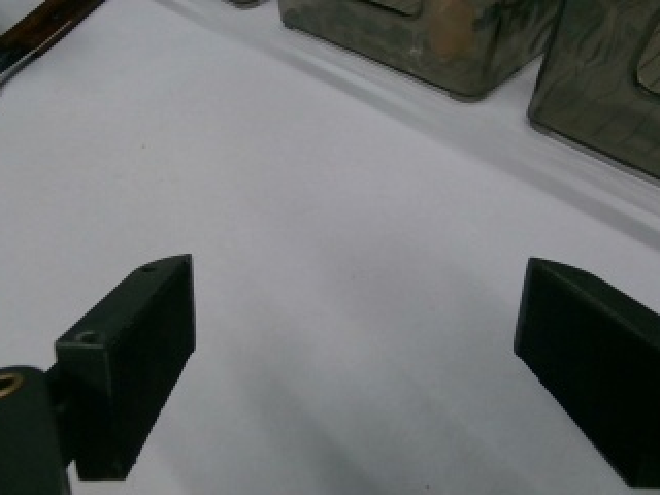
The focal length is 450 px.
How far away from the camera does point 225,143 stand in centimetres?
21.4

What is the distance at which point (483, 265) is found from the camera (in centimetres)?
15.8

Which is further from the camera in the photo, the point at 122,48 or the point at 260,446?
the point at 122,48

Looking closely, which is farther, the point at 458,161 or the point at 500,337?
the point at 458,161

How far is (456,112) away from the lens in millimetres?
213

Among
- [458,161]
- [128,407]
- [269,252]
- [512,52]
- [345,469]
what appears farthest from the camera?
[512,52]

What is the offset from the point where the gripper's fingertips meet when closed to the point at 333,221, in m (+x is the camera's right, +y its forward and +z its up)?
(-0.003, 0.064, 0.019)

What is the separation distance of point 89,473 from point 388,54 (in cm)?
22.5

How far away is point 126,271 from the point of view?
0.555ft

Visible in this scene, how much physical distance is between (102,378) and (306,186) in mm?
138

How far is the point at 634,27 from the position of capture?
0.496 feet

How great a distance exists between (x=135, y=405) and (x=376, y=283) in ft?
0.331

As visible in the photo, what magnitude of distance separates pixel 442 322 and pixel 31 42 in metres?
0.321

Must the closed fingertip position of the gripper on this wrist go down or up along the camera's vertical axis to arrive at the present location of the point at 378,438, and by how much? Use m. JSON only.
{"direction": "down", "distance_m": 0.045}

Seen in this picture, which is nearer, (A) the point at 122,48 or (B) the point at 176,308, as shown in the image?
(B) the point at 176,308

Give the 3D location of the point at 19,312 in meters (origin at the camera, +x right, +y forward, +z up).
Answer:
(-0.116, 0.161, -0.024)

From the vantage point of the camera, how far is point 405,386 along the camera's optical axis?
134 millimetres

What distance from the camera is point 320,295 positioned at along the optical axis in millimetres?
156

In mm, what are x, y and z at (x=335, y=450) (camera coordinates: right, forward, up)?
(1, 124, -56)

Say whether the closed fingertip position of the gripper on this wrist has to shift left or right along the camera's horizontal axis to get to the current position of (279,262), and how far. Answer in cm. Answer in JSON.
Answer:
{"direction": "left", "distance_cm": 2.3}

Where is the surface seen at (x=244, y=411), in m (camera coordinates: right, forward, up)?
(-0.026, 0.132, -0.049)

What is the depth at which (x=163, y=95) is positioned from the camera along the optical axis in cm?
24.5

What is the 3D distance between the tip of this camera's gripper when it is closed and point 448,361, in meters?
0.048

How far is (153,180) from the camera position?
0.660 feet

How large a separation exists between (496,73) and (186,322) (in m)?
0.188

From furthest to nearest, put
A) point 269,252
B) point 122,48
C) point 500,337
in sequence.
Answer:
point 122,48 > point 269,252 > point 500,337

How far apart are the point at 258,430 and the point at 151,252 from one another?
0.085 metres
